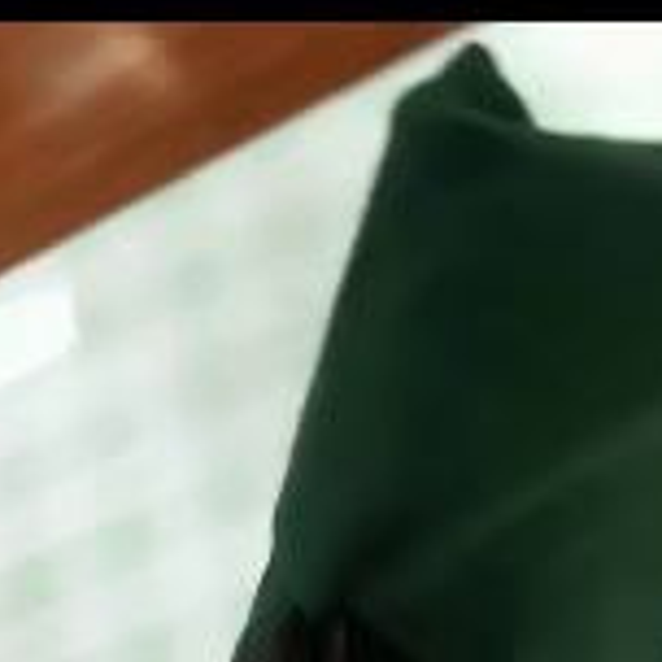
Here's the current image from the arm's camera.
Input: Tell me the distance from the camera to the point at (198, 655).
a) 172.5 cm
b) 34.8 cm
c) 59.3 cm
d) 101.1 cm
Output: c) 59.3 cm
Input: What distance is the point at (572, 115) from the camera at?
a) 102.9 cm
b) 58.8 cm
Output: b) 58.8 cm
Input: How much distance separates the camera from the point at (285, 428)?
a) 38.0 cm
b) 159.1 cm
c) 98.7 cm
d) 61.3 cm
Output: d) 61.3 cm
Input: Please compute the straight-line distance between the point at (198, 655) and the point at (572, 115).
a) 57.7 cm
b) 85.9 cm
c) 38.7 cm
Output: c) 38.7 cm
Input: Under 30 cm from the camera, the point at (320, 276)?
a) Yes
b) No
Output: b) No
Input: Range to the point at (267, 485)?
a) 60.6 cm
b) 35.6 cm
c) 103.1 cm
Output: a) 60.6 cm
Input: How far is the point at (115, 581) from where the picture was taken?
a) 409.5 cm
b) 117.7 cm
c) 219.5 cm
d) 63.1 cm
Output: d) 63.1 cm
